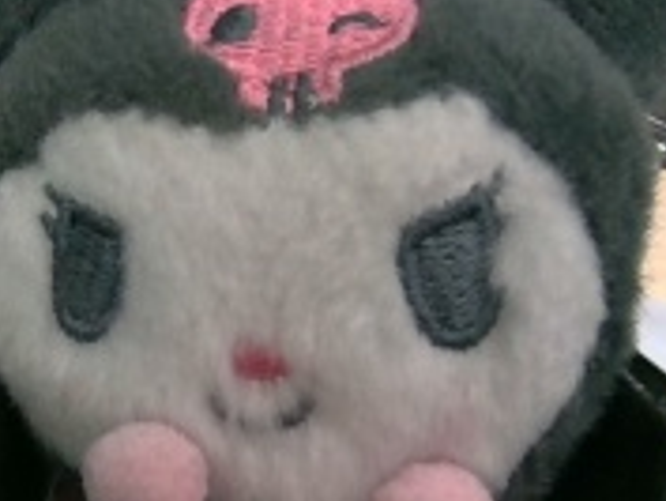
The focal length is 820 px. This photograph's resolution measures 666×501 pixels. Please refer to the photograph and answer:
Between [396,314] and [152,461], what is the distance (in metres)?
0.019

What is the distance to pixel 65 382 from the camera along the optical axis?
57 mm

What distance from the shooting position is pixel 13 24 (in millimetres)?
72

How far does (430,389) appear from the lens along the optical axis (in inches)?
2.12

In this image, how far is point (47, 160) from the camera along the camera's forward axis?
58 millimetres

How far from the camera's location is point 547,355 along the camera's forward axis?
0.057 meters

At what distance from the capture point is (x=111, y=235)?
55 mm

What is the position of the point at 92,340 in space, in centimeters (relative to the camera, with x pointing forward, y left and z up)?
(5.6, 1.7, -0.6)

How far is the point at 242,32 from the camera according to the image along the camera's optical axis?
58 mm

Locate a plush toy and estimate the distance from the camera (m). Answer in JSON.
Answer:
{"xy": [295, 284], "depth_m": 0.053}

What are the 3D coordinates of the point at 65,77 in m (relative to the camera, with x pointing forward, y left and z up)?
(0.059, 0.020, 0.013)

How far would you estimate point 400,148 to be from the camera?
0.053 metres

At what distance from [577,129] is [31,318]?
4.0 centimetres

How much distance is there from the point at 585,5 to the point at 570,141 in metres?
0.024

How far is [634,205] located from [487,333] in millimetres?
16
